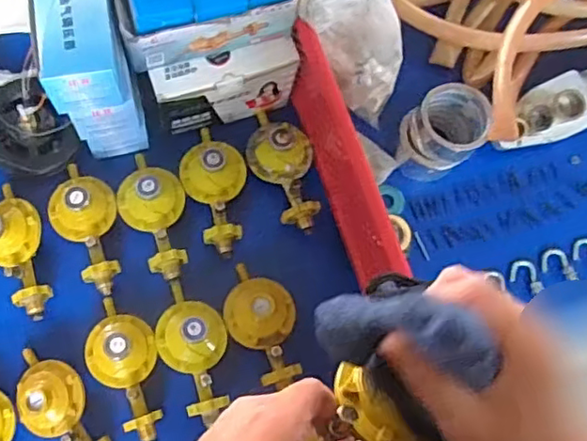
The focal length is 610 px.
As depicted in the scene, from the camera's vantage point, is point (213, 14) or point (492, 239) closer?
point (213, 14)

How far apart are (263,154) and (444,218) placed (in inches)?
10.28

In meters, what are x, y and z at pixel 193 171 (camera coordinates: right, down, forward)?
(-0.130, -0.062, 0.763)

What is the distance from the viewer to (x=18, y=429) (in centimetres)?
66.0

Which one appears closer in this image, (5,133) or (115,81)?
(115,81)

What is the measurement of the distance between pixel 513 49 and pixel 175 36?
429 mm

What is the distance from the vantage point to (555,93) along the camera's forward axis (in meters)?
0.852

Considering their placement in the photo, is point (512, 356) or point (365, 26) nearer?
point (512, 356)

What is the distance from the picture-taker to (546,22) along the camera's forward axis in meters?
0.926

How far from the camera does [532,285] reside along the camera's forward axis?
82.9 centimetres

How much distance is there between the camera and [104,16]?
1.980 feet

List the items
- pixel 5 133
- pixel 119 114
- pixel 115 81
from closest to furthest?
pixel 115 81 < pixel 119 114 < pixel 5 133

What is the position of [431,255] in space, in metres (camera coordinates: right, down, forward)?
(0.177, 0.047, 0.835)

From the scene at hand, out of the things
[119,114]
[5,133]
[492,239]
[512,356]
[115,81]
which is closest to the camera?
[512,356]

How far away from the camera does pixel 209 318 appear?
0.714 metres

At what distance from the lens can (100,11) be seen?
0.605m

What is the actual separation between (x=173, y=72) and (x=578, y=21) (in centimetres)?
57.7

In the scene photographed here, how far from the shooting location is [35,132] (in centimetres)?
75.6

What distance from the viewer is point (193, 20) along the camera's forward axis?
657mm

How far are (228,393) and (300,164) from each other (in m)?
0.299

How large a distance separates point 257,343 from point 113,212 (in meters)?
0.243

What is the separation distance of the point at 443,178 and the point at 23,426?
0.620 metres

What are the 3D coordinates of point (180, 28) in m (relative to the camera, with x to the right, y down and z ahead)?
(-0.125, -0.208, 0.658)
